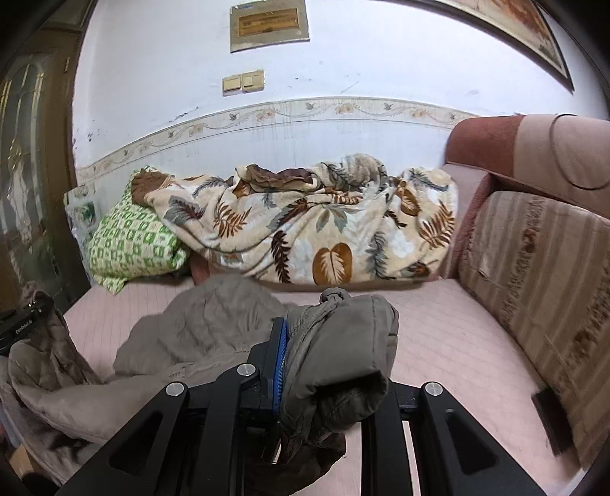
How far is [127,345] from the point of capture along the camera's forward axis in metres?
0.375

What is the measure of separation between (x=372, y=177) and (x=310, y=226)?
286mm

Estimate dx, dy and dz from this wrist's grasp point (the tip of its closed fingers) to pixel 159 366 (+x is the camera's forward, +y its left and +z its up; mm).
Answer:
(200, 251, -144)

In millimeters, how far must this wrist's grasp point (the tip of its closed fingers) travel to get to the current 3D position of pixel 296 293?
525

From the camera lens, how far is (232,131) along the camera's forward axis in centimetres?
78.6

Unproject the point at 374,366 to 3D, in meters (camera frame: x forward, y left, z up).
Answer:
(0.068, -0.023, -0.033)

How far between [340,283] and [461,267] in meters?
0.393

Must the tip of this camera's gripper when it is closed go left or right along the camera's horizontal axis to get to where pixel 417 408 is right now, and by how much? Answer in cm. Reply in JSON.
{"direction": "right", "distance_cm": 3.9}

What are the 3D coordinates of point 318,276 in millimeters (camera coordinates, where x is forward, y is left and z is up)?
(627, -45, -35)

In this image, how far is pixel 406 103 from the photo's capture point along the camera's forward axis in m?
0.690

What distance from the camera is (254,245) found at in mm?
642

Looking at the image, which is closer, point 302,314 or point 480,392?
point 302,314

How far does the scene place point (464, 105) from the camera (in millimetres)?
645

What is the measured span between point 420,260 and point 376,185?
0.293 metres

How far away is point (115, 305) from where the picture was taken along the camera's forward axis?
1.945 feet

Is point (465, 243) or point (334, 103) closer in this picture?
point (465, 243)

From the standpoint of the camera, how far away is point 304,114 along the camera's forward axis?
2.458 ft

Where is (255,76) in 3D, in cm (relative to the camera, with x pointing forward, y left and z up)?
(68.5, 17.9, 72.1)

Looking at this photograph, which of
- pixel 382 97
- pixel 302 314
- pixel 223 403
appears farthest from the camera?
pixel 382 97

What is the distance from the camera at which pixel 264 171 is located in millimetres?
731

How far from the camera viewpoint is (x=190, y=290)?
0.485m

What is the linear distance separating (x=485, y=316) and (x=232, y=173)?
0.971 metres

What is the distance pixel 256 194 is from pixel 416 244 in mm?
502

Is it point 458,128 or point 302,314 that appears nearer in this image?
point 302,314

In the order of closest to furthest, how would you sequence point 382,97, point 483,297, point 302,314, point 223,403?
point 223,403, point 302,314, point 483,297, point 382,97

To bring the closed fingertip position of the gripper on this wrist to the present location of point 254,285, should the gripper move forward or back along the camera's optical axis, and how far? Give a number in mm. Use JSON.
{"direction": "forward", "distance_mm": 348}

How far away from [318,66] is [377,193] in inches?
21.84
